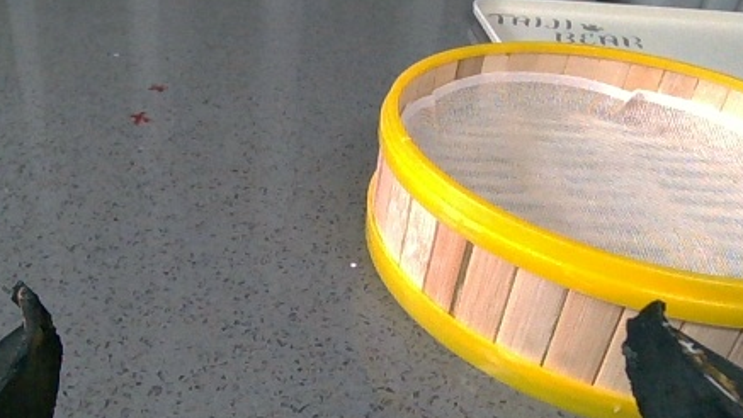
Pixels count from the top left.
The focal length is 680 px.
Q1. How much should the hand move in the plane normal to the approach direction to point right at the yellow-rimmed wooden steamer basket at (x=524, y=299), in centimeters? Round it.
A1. 8 to the right; 8 down

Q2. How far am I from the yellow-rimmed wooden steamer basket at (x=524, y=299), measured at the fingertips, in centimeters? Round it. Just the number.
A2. 16

